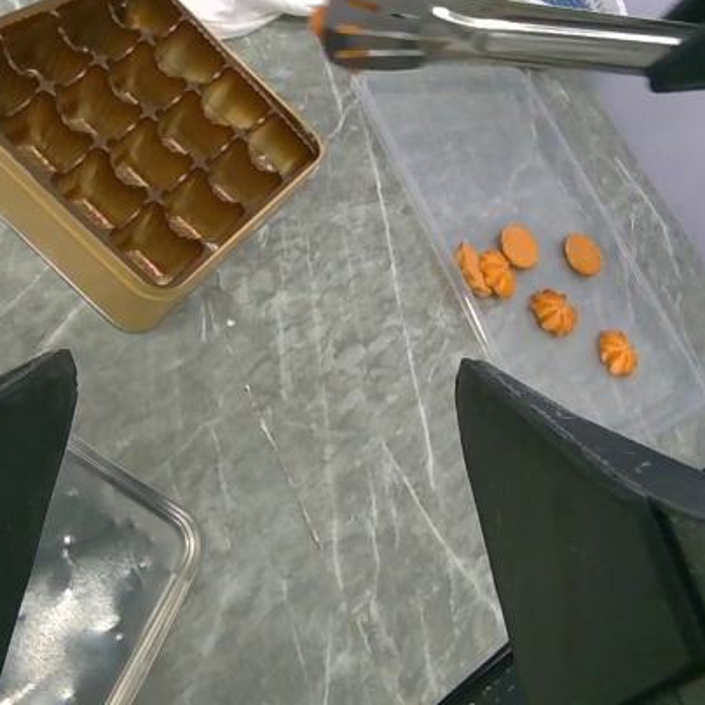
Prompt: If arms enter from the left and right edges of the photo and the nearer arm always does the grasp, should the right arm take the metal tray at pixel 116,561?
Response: no

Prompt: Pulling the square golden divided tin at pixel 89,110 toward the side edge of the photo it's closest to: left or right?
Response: left

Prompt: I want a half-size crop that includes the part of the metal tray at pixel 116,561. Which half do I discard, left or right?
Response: right

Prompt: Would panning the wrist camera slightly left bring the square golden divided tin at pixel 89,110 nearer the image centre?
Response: yes

